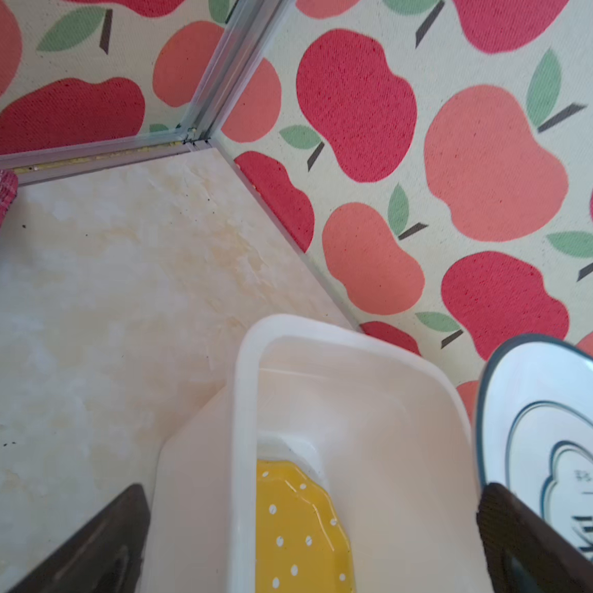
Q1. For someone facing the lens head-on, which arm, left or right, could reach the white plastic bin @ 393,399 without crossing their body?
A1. Left

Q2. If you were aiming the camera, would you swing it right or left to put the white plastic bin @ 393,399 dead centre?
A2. Right

